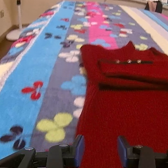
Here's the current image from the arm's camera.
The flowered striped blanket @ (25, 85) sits 36.9 cm from the camera.
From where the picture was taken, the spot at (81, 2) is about 134.9 cm away.
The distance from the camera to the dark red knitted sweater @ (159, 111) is 31.4 cm.
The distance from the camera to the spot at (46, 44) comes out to 56.3 cm.
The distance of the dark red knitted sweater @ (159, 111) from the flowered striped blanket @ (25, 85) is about 31.7 cm.
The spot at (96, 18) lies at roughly 90.2 cm from the camera.
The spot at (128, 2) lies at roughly 184.3 cm from the camera.
